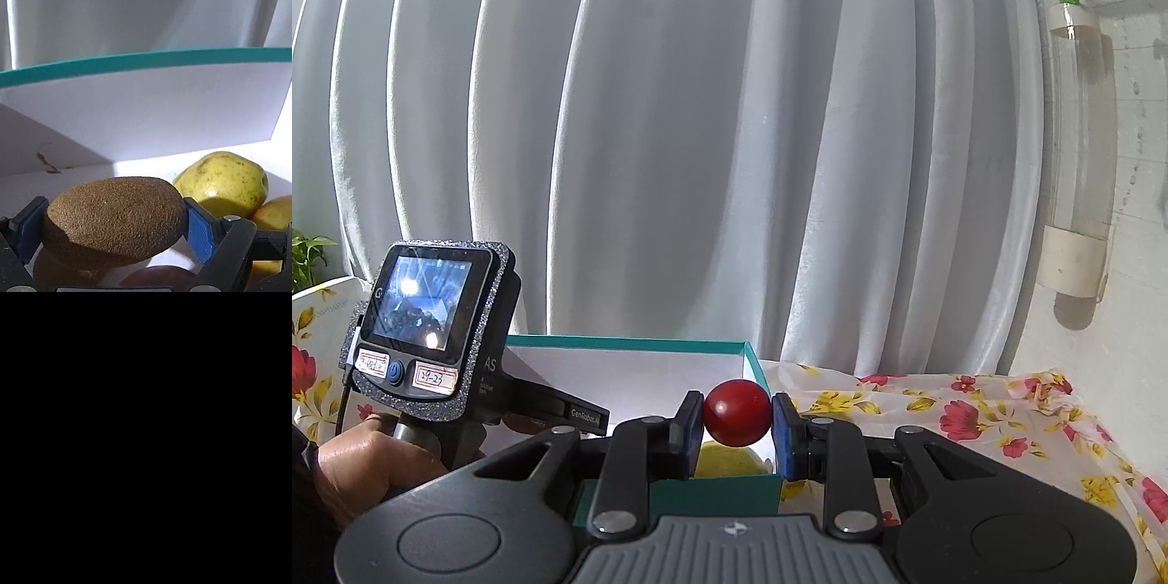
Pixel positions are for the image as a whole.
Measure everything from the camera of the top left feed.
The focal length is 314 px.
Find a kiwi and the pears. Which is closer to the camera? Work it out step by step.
Kiwi: pixel (114, 222), depth ~ 11.9 cm
Pears: pixel (221, 182), depth ~ 19.7 cm
Depths: 11.9 < 19.7
Closer: kiwi
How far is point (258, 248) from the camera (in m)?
0.089
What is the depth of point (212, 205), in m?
0.197
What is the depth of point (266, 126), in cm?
28.4
